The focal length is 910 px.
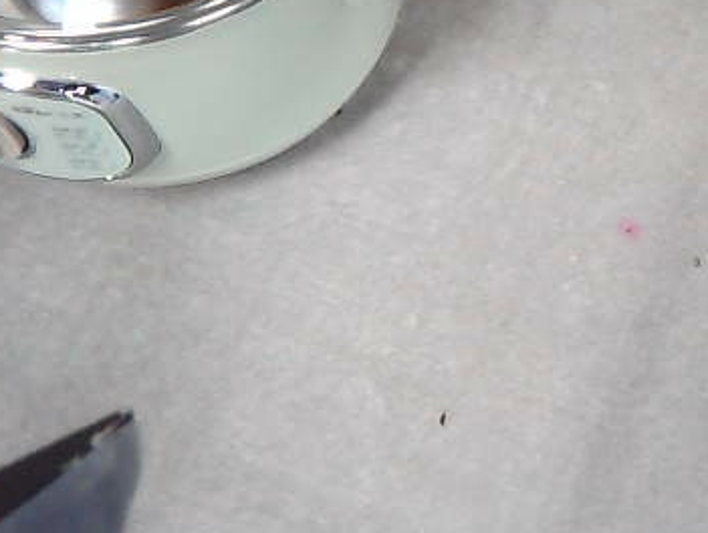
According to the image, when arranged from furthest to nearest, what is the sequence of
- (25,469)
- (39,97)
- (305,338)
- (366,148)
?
(366,148), (305,338), (39,97), (25,469)

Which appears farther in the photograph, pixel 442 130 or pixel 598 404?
pixel 442 130

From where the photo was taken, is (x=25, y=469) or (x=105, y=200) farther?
(x=105, y=200)

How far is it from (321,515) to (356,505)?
0.051 ft

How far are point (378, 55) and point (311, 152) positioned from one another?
0.059 meters

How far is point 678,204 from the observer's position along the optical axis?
1.467 ft

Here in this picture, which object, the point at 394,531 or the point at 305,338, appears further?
the point at 305,338

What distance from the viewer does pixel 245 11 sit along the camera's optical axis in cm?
33.8

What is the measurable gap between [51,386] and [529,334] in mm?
219

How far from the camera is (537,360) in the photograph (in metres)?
0.425

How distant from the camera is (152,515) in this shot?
412 millimetres

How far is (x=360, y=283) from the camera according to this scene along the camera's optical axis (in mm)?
441

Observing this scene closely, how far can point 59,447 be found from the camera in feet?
0.391

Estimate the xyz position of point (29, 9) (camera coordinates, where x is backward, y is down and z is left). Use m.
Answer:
(-0.452, -0.121, 0.151)

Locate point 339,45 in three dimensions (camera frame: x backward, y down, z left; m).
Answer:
(-0.395, -0.095, 0.006)

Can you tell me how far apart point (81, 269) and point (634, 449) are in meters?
0.272

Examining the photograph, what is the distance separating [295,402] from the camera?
42.5 centimetres

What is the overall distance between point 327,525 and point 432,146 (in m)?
0.192

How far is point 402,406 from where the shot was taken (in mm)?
422

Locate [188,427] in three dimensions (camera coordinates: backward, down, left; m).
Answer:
(-0.423, 0.072, 0.073)

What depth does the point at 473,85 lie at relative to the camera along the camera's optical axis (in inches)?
18.62

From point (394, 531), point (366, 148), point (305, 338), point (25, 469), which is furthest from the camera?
point (366, 148)

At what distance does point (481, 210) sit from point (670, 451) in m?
0.147
